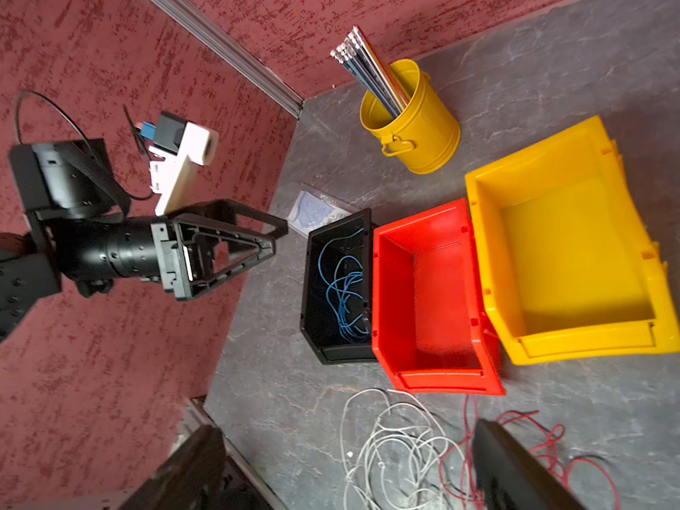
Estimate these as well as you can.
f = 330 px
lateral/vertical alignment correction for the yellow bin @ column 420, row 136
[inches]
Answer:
3.8 right / 0.9 up
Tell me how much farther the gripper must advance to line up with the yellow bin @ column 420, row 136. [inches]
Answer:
15.2
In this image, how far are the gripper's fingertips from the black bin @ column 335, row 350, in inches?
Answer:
14.4
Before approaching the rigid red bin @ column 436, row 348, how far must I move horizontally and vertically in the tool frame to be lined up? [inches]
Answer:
4.3 right / 7.3 down
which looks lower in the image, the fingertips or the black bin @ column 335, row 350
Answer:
the fingertips
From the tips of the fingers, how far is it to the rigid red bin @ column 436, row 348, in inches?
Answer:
13.0
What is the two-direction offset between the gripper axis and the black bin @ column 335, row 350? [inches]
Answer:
0.6 left / 8.8 down
